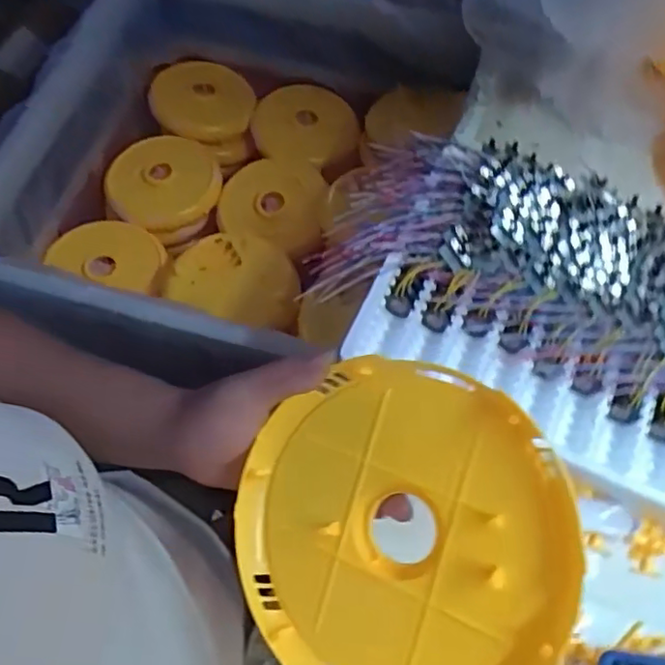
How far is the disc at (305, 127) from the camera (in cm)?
104.5
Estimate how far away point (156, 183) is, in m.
0.96
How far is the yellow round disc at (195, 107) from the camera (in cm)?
104.9
